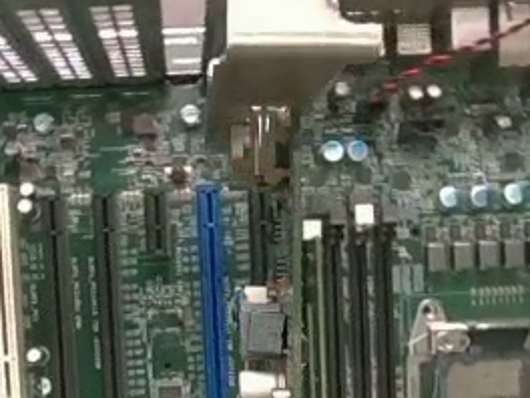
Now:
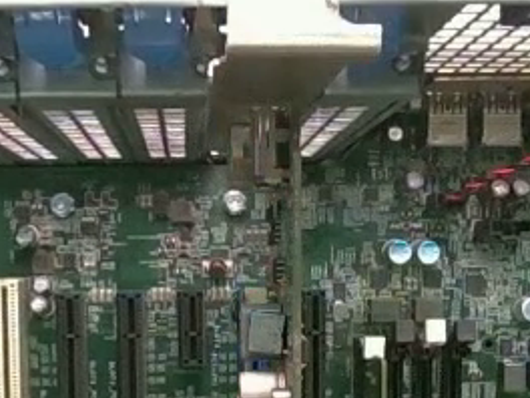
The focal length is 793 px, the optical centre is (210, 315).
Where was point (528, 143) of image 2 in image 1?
[439, 53]
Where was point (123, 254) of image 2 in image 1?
[97, 163]
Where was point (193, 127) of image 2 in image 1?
[143, 32]
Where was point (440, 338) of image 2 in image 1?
[368, 220]
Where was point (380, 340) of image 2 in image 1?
[316, 223]
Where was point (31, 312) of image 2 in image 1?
[19, 214]
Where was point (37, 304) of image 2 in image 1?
[24, 206]
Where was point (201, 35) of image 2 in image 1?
out of view
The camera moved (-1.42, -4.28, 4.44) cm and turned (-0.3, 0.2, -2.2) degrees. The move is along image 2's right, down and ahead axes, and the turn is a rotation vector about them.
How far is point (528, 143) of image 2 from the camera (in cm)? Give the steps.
In image 1: (439, 53)
Lens distortion: small
Without the rotation = (439, 53) rotated by (0.3, -0.2, 2.2) degrees = (446, 58)
Disparity in y = 58 - 143 = -85 px
Pixels from centre = 58 - 315 = -257 px
Depth = (focal length * move down - pixels from centre * move ahead) / disparity = (793 * (-4.28) - (-257) * 4.44) / (-85) = (-3394.04 - (-1141.08)) / (-85) = -2252.96 / (-85) = 26.5 cm
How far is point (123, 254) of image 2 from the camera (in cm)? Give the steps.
In image 1: (97, 163)
Lens distortion: small
Without the rotation = (97, 163) rotated by (0.3, -0.2, 2.2) degrees = (100, 154)
Disparity in y = 154 - 254 = -100 px
Pixels from centre = 154 - 315 = -161 px
Depth = (focal length * move down - pixels from centre * move ahead) / disparity = (793 * (-4.28) - (-161) * 4.44) / (-100) = (-3394.04 - (-714.84)) / (-100) = -2679.2 / (-100) = 26.8 cm
